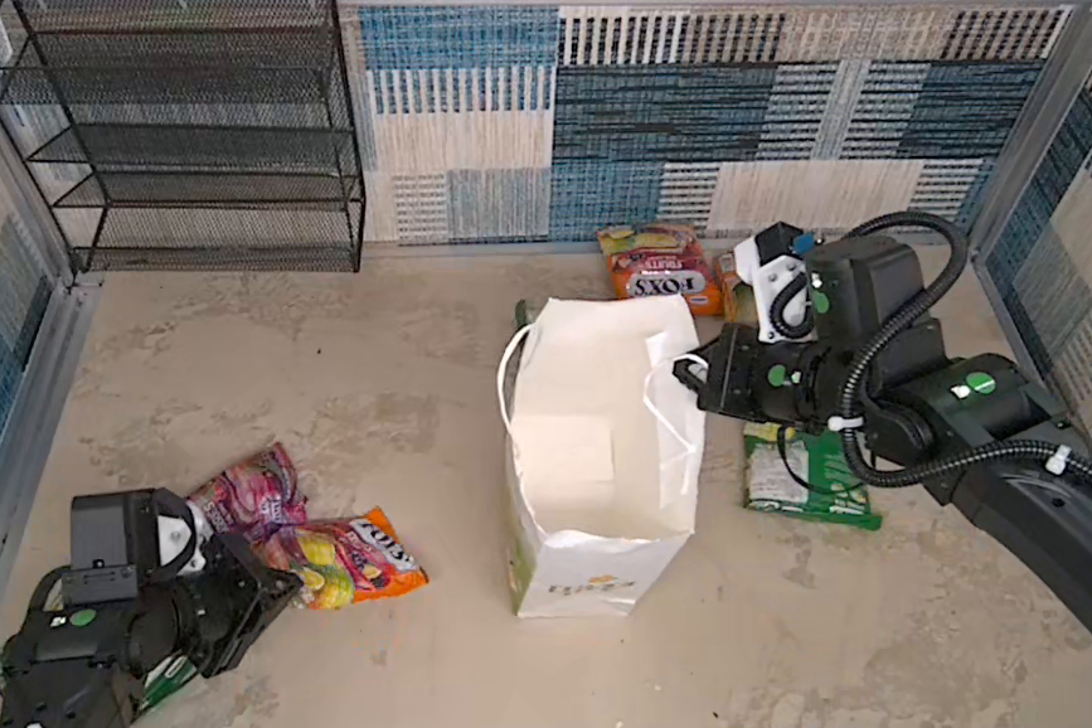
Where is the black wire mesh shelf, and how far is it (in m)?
(171, 132), 1.135 m
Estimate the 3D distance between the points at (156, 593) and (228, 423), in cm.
39.2
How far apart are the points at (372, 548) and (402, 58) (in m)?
0.539
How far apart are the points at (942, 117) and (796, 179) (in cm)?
18.0
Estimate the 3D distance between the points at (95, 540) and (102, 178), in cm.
63.1
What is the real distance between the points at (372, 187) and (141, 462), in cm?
42.7
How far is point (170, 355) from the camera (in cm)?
113.9
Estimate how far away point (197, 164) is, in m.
1.173
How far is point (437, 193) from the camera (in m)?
1.222
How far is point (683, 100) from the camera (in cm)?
112.7
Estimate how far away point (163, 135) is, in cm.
113.5
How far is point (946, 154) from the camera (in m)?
1.194
